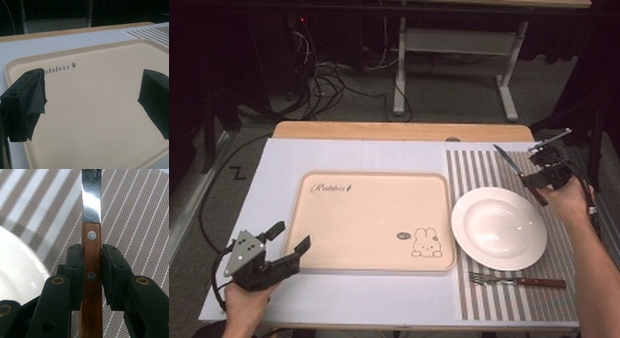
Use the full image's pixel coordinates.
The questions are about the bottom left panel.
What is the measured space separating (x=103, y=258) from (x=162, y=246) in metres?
0.12

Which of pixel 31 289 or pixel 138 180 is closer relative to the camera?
pixel 31 289

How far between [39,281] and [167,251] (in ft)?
0.48

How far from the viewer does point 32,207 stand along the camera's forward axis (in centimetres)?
16.5

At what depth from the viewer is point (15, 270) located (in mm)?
124

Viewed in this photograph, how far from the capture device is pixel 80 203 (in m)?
0.17

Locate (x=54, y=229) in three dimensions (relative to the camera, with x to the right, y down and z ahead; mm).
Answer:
(-33, -26, 165)

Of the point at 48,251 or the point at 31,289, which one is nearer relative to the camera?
the point at 31,289

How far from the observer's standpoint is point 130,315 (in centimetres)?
6.9

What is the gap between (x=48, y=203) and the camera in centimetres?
16.8

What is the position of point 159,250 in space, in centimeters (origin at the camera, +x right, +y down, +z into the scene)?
(8.6, -0.4, 17.8)

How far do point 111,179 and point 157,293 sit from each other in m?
0.16

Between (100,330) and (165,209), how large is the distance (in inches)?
6.48

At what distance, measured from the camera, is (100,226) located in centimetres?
9.4

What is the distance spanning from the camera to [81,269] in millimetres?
73

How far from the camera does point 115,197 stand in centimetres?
18.0

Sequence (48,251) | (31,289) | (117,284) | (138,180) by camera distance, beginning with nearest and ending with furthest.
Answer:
(117,284)
(31,289)
(48,251)
(138,180)
